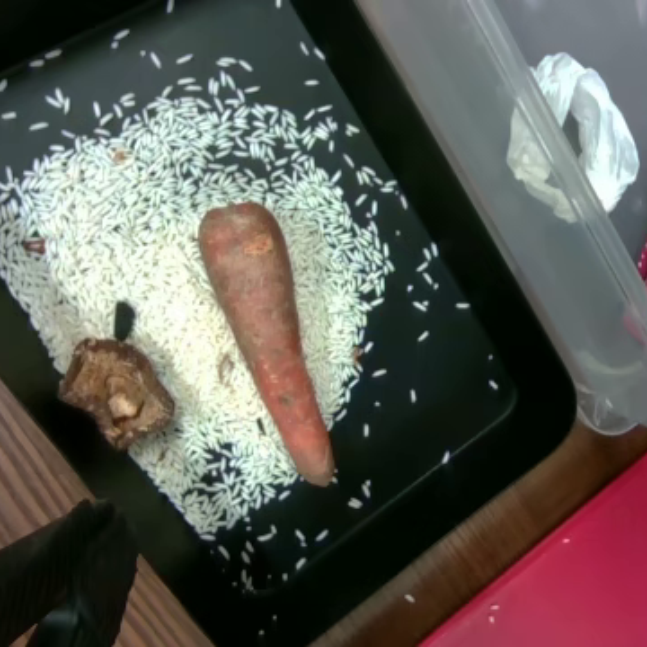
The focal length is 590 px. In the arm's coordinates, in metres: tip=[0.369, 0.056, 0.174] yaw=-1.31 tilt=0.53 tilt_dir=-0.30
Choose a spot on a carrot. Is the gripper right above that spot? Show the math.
Carrot: pixel (241, 236)
Spot straight below the gripper: (297, 399)
Offset right in the picture ~ -0.024 m
Offset up in the picture ~ 0.066 m
Picture right, in the arm's axes = (cos(yaw), sin(yaw)) = (cos(-1.31), sin(-1.31)) = (0.258, -0.966)
Picture up, in the arm's axes = (-sin(yaw), cos(yaw)) = (0.966, 0.258)
Move = offset right * picture right + offset up * picture up = -0.024 * (0.258, -0.966) + 0.066 * (0.966, 0.258) = (0.058, 0.040) m
Goal = tip + move = (0.369, 0.056) + (0.058, 0.040) = (0.427, 0.096) m
Length of the move = sqrt(0.058**2 + 0.040**2) = 0.070 m
Lined up (within 0.02 m)? 0.070 >= 0.02, so no
